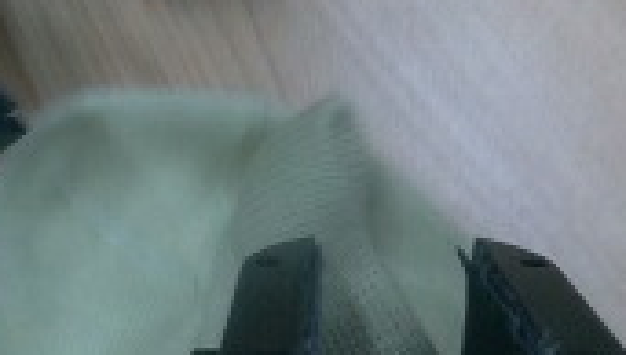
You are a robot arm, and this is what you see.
i need the depth for the surface at column 419, row 71
Use m. Round it.
Answer: 0.15 metres
How far is the surface at column 217, row 96 from where the picture was taken in m? Round it.
Answer: 0.14 metres
Let me know whether the surface at column 459, row 162 is farther from the camera than 0.3 metres.
Answer: no
How far from the surface at column 93, row 78 is the surface at column 492, row 64 in m? Round it.
Answer: 0.07 metres
Depth reading at the surface at column 448, row 64 in m? Round it.
Answer: 0.15 metres
